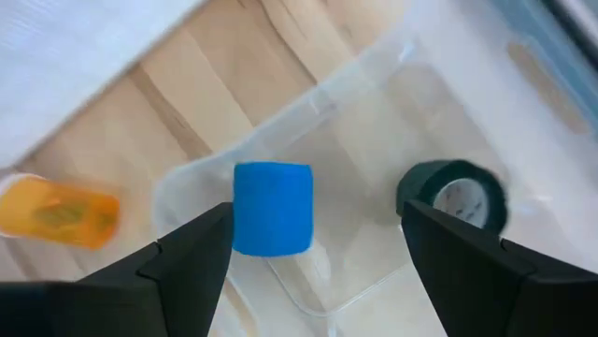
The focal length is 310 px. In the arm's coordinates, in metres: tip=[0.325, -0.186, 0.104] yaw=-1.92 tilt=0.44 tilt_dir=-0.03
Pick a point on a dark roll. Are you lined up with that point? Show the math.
Dark roll: pixel (452, 195)
Where the gripper would land: (334, 201)
Offset right in the image: about 0.064 m
Offset up in the image: about 0.007 m
Image right, in the arm's axes = (cos(yaw), sin(yaw)) = (cos(-1.92), sin(-1.92)) = (-0.342, -0.940)
Image up, in the arm's axes = (-sin(yaw), cos(yaw)) = (0.940, -0.342)
Move = offset right * image right + offset up * image up = 0.064 * (-0.342, -0.940) + 0.007 * (0.940, -0.342) = (-0.015, -0.063) m
Goal = tip + move = (0.325, -0.186) + (-0.015, -0.063) = (0.310, -0.249) m
Distance to move = sqrt((-0.015)^2 + (-0.063)^2) = 0.065 m
Lined up (within 0.02 m)? 0.065 >= 0.02, so no
